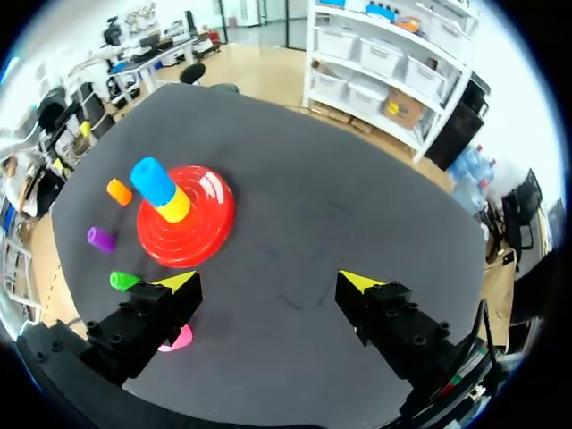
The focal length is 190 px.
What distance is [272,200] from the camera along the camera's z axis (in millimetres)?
293

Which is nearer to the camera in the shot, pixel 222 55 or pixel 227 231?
pixel 227 231

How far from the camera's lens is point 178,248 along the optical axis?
9.41 inches

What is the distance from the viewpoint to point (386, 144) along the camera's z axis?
1318 mm

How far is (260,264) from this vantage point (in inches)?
9.76

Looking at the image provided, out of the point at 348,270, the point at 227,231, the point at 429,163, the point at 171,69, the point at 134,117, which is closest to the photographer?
the point at 348,270

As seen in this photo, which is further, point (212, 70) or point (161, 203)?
point (212, 70)

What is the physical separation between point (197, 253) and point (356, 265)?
0.724 feet

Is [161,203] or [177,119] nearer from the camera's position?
[161,203]

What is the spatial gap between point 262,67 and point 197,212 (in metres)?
2.663

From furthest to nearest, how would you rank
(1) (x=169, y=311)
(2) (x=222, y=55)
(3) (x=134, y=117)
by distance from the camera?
(2) (x=222, y=55)
(3) (x=134, y=117)
(1) (x=169, y=311)

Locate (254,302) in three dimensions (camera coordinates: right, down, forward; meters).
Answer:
(-0.028, 0.122, 0.224)

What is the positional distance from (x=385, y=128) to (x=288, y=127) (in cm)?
126.5

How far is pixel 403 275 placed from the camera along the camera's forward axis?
227mm

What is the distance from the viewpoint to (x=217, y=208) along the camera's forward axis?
0.266 m

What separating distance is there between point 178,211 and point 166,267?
3.63 inches

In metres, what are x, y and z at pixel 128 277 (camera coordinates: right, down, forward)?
(-0.225, 0.105, 0.210)

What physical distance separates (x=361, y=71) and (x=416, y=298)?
1389 mm

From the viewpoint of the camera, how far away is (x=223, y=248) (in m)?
0.260

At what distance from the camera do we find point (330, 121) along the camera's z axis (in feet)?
4.760

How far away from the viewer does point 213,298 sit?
0.227 m

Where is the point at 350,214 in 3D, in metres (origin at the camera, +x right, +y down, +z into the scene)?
(0.116, 0.009, 0.276)

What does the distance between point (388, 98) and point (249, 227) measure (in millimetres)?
1531
